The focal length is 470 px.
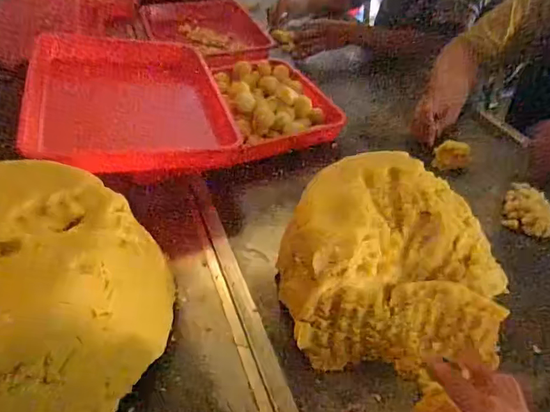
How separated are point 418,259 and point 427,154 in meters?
0.300

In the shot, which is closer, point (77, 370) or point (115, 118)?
point (77, 370)

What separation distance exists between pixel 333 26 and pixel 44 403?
1124 millimetres

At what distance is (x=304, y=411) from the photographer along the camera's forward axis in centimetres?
48.2

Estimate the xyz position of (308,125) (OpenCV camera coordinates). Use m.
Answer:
(0.063, -0.148, 0.877)

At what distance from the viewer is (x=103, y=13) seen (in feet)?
4.025

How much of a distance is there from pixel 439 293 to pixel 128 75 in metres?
0.710

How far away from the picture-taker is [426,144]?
2.683 feet

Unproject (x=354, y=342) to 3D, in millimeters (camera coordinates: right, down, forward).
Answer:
(88, 153, 528)

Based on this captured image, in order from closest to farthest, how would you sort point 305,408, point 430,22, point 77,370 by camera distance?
1. point 77,370
2. point 305,408
3. point 430,22

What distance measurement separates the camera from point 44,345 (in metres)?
0.420

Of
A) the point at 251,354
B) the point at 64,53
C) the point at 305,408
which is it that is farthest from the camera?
the point at 64,53

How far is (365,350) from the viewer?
0.526 meters

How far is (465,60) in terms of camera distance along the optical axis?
1005 mm

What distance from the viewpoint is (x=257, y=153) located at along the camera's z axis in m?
0.801

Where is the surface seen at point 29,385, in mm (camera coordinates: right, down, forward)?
(-212, 155, 408)

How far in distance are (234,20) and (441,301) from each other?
37.07 inches

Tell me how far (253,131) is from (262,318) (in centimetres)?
37.9

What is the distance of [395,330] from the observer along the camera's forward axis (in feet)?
1.749

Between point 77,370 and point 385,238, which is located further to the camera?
point 385,238

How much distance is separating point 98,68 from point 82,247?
22.06 inches

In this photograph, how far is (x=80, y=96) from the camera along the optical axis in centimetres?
89.7

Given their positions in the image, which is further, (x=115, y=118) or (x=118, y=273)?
(x=115, y=118)
